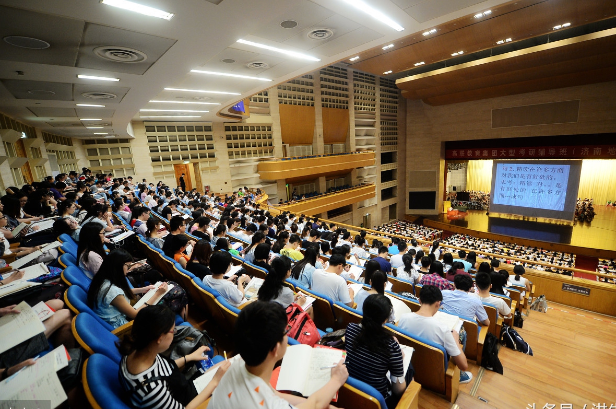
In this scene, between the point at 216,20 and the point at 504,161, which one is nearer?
the point at 216,20

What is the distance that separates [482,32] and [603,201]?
17.3m

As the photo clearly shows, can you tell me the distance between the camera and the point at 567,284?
19.3 feet

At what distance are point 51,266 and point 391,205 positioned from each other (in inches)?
859

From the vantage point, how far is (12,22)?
2.68 meters

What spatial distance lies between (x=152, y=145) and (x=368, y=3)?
12521 mm

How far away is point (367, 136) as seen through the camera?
2146 centimetres

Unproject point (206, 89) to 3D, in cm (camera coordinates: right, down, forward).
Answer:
(-266, -306, 721)

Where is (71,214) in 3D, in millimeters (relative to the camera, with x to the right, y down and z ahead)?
(-3925, 164, 4635)

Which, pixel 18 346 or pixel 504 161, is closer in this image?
pixel 18 346

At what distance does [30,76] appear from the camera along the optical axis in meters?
4.08

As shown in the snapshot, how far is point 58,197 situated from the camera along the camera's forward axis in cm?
622

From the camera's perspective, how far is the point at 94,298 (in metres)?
2.17

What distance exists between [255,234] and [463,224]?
1712 centimetres

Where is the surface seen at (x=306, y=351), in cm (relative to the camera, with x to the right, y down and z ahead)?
(0, 84, 152)

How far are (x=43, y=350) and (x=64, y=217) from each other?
10.3ft

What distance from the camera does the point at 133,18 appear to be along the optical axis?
2.98 metres

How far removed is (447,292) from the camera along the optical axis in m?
3.14

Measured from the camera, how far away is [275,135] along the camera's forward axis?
16434 millimetres

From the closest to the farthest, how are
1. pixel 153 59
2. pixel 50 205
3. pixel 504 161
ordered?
pixel 153 59 → pixel 50 205 → pixel 504 161

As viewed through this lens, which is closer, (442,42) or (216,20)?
(216,20)

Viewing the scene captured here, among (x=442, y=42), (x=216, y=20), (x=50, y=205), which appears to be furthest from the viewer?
(x=442, y=42)

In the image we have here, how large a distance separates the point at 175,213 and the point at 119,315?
4.86 metres
